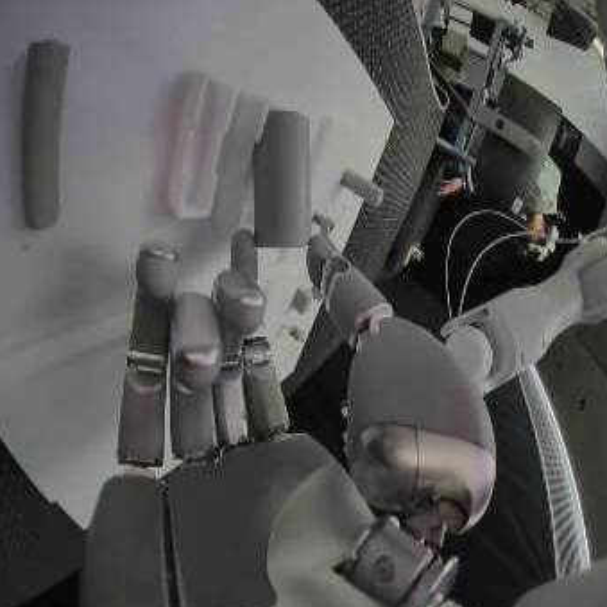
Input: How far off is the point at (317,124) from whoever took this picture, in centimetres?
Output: It's about 16.4 cm away.
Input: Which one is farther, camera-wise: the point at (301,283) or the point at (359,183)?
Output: That's the point at (301,283).
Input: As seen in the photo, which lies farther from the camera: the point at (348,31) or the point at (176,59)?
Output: The point at (348,31) is farther.
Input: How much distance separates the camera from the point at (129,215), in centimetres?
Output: Looks like 9.2 cm.
